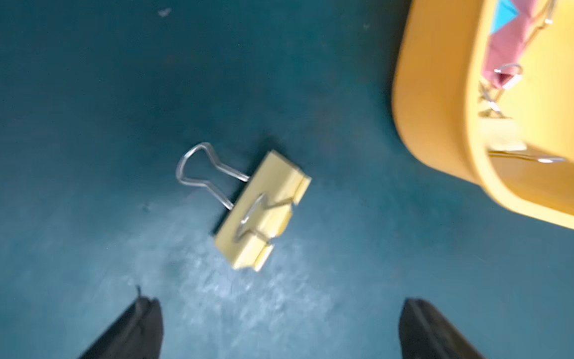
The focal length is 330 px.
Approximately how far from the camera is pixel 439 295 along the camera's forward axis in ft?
0.770

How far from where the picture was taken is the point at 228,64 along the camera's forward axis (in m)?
0.153

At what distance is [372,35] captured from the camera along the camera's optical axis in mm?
177

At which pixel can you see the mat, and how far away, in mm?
(15, 47), 123 mm

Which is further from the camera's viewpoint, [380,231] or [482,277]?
[482,277]

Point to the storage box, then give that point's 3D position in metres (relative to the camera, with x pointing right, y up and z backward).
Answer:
(455, 73), at (0.069, 0.041, -0.133)

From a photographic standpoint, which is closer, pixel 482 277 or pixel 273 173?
pixel 273 173

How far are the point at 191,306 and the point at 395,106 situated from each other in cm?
14.3

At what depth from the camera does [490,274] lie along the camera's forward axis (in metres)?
0.249

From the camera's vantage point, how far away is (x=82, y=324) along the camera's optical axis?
0.512ft

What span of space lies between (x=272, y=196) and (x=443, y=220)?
0.408ft

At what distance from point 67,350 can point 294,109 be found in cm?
14.4

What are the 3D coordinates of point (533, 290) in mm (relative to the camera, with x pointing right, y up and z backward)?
(187, -77, -271)

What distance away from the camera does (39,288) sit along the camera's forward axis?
146 mm

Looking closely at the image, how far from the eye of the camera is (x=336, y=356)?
0.212 meters

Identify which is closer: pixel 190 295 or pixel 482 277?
pixel 190 295

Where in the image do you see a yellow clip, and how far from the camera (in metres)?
[264, 210], 0.162 metres

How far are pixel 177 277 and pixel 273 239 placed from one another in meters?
0.050

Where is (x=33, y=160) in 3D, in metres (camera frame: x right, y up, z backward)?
(-0.103, 0.008, -0.134)

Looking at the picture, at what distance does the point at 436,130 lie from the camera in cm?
15.2
